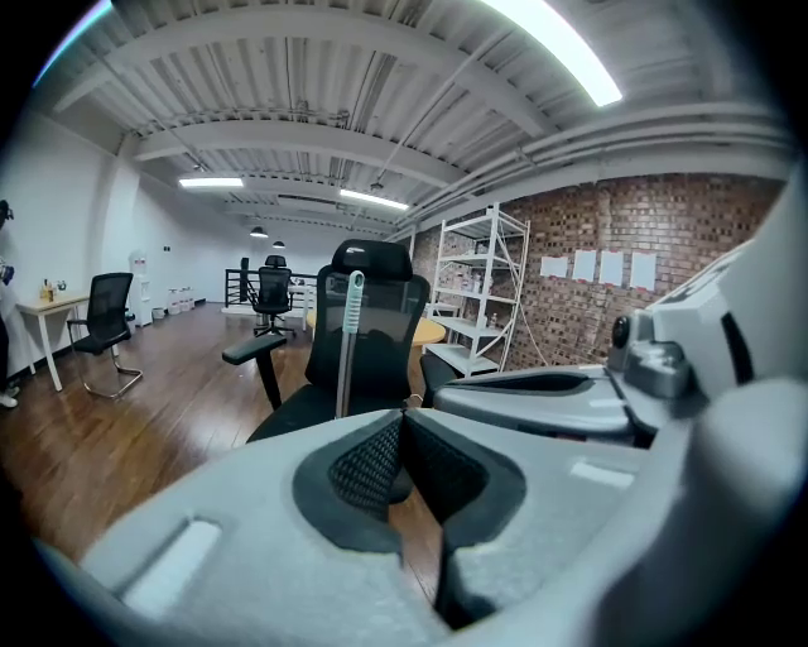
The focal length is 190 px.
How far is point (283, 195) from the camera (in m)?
3.290
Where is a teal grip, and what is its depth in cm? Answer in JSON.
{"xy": [357, 279], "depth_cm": 28.8}
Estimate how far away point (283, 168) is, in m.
2.604
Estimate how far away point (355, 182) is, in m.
3.272
